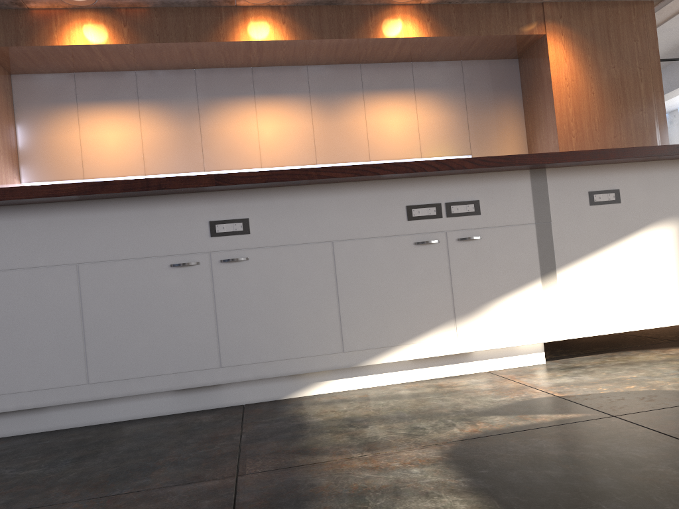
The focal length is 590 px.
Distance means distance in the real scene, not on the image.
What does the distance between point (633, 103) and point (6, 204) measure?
492cm

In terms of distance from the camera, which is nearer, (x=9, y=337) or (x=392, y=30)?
(x=9, y=337)

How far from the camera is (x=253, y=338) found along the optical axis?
8.09 feet

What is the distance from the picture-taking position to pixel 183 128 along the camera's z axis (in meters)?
5.03

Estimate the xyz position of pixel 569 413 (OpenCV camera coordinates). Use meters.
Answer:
(0.64, 0.46, 1.83)

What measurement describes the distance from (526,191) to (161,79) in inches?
142

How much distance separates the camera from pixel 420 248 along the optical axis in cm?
261

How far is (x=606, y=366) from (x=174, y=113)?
4050 millimetres

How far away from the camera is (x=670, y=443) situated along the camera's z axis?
4.76 feet

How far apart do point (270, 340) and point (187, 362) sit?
0.35 m

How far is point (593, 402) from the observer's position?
194 cm

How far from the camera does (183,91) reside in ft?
16.5

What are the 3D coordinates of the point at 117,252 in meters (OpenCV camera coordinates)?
(-1.00, -0.06, 2.38)

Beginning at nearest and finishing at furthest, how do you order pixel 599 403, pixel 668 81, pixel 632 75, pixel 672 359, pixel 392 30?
pixel 599 403 < pixel 672 359 < pixel 392 30 < pixel 632 75 < pixel 668 81

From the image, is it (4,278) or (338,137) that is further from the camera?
(338,137)

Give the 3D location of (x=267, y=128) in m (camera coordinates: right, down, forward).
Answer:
(-0.85, -1.22, 5.16)

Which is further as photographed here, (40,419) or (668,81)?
(668,81)

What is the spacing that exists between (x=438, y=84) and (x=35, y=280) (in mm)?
4114

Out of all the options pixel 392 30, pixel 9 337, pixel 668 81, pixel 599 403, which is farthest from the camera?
pixel 668 81

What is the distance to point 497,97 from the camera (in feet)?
18.3

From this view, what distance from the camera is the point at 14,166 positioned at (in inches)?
185

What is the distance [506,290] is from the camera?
2.68m

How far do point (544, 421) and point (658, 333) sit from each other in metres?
1.98
